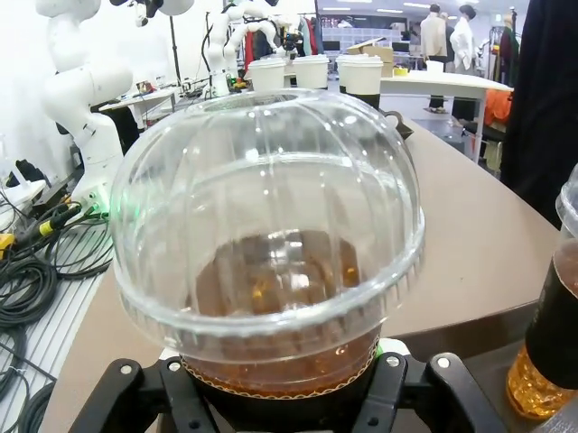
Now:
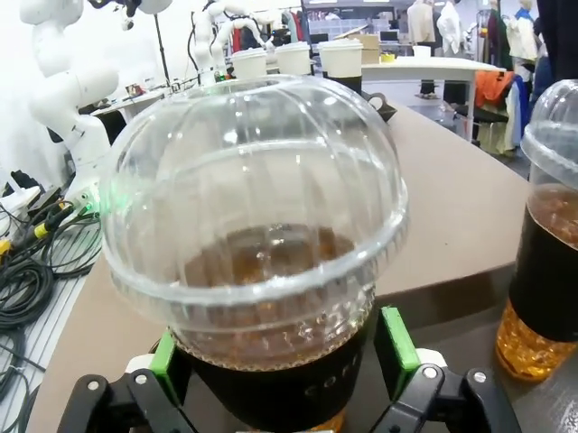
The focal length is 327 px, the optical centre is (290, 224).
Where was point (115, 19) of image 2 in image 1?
[130, 15]
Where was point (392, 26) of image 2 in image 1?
[404, 37]
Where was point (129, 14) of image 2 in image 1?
[149, 15]
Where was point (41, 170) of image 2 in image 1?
[45, 160]
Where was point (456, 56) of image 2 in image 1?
[467, 72]
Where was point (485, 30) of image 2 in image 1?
[497, 47]
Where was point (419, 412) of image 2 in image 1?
on the gripper
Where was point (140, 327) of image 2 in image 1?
[155, 349]
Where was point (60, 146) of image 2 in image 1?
[67, 138]
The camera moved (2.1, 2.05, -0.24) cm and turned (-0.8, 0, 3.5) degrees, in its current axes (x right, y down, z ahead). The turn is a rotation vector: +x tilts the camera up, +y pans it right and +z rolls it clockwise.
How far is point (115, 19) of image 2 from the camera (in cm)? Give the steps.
Same point in image 1: (130, 15)
Lens distortion: too large to triangulate
Depth ≈ 200.8 cm
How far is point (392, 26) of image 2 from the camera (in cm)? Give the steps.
Same point in image 1: (404, 37)
Lens distortion: too large to triangulate
Depth ≈ 573.1 cm
